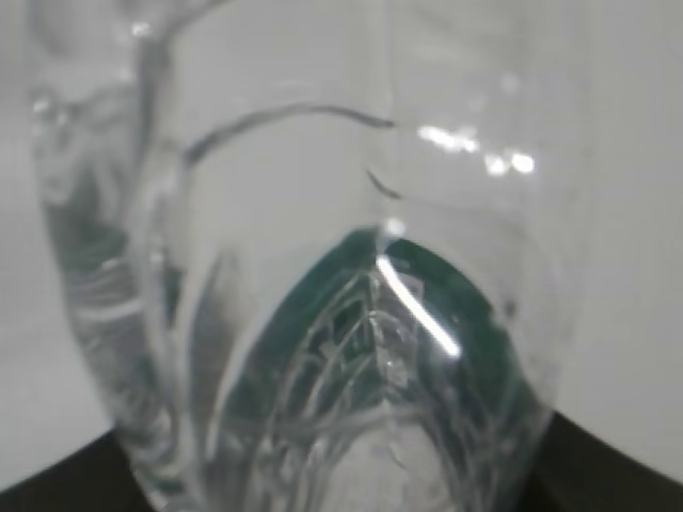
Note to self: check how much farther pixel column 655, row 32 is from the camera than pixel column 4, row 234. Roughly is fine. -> 0.10 metres.
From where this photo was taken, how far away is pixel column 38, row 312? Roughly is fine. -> 0.27 metres.
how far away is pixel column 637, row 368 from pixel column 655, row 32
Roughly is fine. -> 0.22 metres.
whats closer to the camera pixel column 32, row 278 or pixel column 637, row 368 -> Pixel column 32, row 278.
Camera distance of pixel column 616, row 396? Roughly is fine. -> 0.31 metres.
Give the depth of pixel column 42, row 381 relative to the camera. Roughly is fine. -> 0.27 metres.
